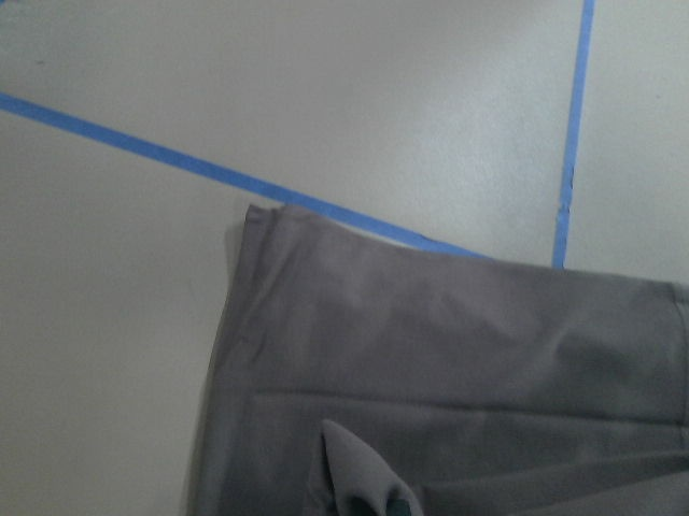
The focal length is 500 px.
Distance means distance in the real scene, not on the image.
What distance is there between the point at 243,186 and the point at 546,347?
0.730 ft

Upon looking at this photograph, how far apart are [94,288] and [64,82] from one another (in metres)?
0.130

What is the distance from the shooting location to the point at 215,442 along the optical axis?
277mm

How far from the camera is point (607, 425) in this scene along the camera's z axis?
0.327m

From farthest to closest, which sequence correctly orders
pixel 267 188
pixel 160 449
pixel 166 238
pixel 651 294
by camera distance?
pixel 651 294
pixel 267 188
pixel 166 238
pixel 160 449

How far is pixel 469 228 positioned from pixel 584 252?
0.089 metres

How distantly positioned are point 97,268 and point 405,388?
0.632 ft

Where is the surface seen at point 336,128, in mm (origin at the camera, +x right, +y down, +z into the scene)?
(-6, -90, 339)

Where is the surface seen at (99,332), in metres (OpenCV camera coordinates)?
(-0.136, 0.040, 0.277)

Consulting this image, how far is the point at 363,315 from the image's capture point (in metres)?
0.308

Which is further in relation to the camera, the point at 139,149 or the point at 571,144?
the point at 571,144

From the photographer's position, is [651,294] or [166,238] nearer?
[166,238]

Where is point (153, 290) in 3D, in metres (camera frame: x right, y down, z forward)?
(-0.110, 0.017, 0.288)

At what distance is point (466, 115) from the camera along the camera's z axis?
1.197 feet

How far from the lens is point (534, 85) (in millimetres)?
386

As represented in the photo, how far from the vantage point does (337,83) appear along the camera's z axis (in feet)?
1.138

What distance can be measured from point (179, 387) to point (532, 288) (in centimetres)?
23.6

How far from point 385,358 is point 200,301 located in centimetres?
11.6

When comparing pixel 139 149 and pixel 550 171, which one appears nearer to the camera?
pixel 139 149

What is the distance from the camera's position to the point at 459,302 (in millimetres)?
326

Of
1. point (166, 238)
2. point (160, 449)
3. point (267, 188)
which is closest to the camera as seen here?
point (160, 449)

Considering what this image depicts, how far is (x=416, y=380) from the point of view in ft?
1.006

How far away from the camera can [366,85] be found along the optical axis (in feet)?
1.154
